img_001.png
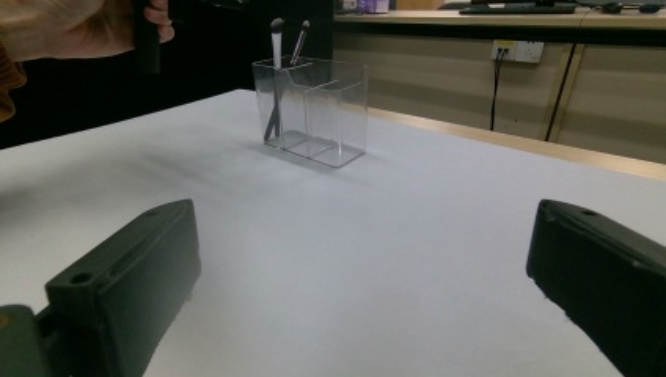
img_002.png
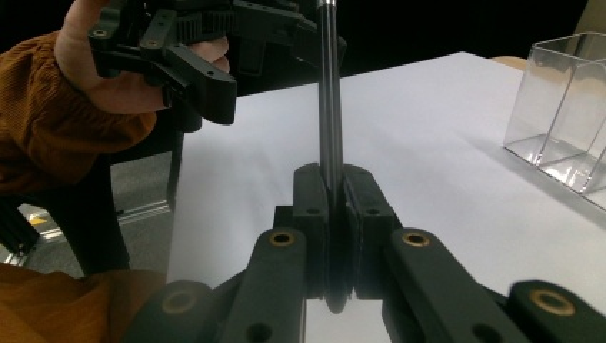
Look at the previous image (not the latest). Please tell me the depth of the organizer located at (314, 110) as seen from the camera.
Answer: 14.0 in
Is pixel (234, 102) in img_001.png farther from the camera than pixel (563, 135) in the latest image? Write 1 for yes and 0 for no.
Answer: 1
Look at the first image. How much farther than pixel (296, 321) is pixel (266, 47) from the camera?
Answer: 37.1 in
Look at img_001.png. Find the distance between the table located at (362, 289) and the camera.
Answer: 8.7 in
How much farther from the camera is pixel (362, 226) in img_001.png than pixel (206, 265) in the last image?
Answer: 1.7 in
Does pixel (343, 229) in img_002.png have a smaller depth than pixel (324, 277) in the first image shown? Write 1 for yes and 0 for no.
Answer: 1
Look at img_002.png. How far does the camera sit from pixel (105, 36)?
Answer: 5.9 in
